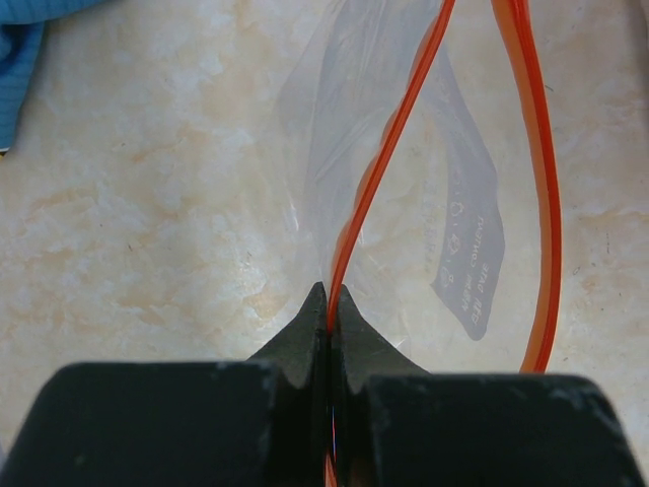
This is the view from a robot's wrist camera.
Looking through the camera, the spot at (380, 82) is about 31 cm away.
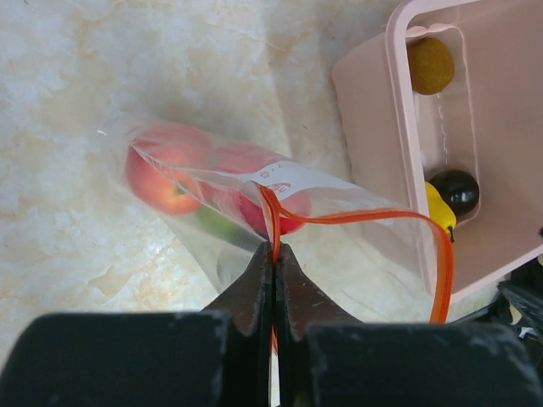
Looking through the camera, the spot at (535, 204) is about 43 cm away.
